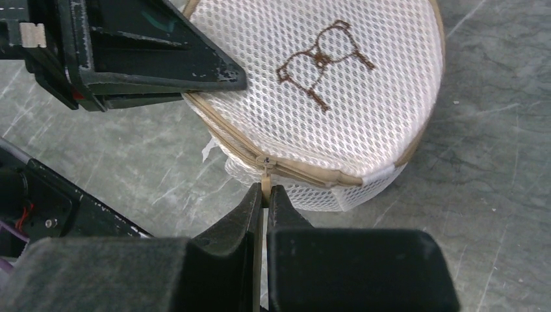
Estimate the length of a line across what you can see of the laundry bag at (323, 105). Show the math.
Actual size ~ 14.0 cm
Edge pixels: (190, 105), (433, 105)
Size in the image = 433 - 190 = 243 px
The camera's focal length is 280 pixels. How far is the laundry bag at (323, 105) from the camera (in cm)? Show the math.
Distance = focal length * actual size / size in the image = 280 * 14.0 / 243 = 16.1 cm
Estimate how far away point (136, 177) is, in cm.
33.8
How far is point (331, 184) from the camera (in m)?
0.151
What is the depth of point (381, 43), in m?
0.169
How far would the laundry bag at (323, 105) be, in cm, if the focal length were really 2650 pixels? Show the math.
Distance = focal length * actual size / size in the image = 2650 * 14.0 / 243 = 152.7 cm
